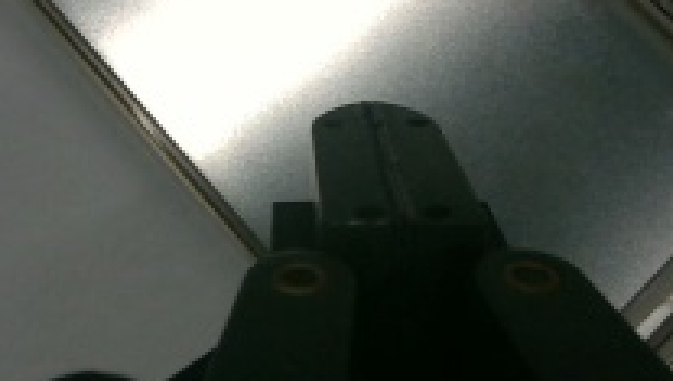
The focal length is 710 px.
(1) What's the range from the camera to the point at 447,79?
(a) 182 mm
(b) 278 mm
(c) 120 mm
Solution: (c)
(2) What's the z-distance of the point at 499,17 from the camera?
(a) 122 mm
(b) 58 mm
Solution: (a)
(3) Quick one: depth of the point at 557,226?
(a) 116 mm
(b) 53 mm
Solution: (a)
(4) The point at 14,17 to the point at 17,112, how far?
(a) 17 mm
(b) 30 mm
Solution: (a)
(5) Is it more than 200 mm from the camera to the point at 437,11?
(a) No
(b) Yes
Solution: (a)
(6) the camera and the point at 69,60 more than 50 mm apart?
(a) Yes
(b) No
Solution: (a)
